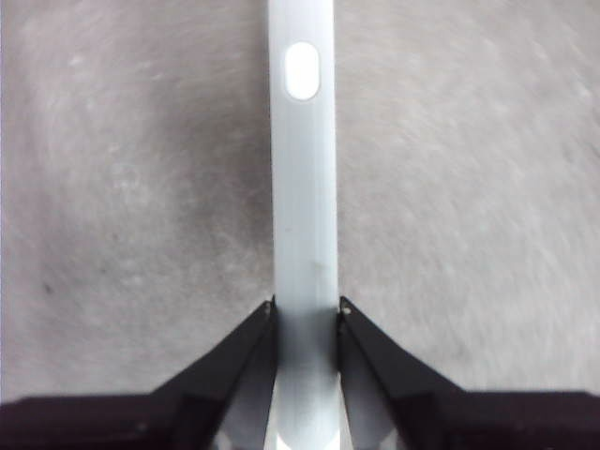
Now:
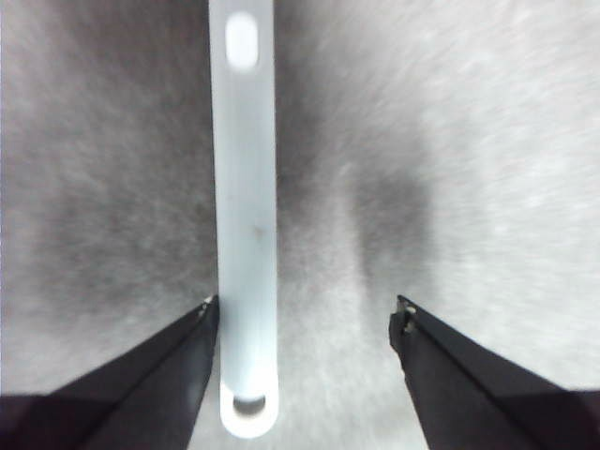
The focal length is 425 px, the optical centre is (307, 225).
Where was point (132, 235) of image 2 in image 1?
[245, 264]
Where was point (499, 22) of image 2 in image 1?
[440, 125]
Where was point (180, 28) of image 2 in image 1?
[262, 152]
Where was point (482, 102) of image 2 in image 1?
[437, 171]
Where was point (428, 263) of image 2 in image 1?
[418, 270]
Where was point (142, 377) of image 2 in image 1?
on the gripper
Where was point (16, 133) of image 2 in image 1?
[183, 214]
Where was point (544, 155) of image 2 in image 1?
[483, 198]
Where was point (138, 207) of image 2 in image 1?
[246, 248]
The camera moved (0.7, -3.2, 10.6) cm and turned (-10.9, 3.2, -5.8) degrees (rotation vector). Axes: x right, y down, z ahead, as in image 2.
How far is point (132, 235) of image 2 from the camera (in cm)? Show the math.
In image 1: (245, 264)
Lens distortion: small
With the camera's turn undone = (245, 264) rotated by (10.9, -3.2, 5.8) degrees = (221, 175)
Parallax in x = 221 - 132 = 89 px
Pixels from centre = 221 - 307 = -86 px
Depth = (focal length × move right - pixels from centre × move ahead) / parallax = (425 × 0.7 - (-86) × 10.6) / 89 = (297.5 - (-911.6)) / 89 = 1209.1 / 89 = 13.6 cm
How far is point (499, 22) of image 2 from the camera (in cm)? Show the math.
In image 1: (440, 125)
Lens distortion: small
With the camera's turn undone = (440, 125) rotated by (10.9, -3.2, 5.8) degrees = (436, 51)
Parallax in x = 436 - 499 = -63 px
Pixels from centre = 436 - 307 = 129 px
Depth = (focal length × move right - pixels from centre × move ahead) / parallax = (425 × 0.7 - 129 × 10.6) / (-63) = (297.5 - 1367.4) / (-63) = -1069.9 / (-63) = 17.0 cm
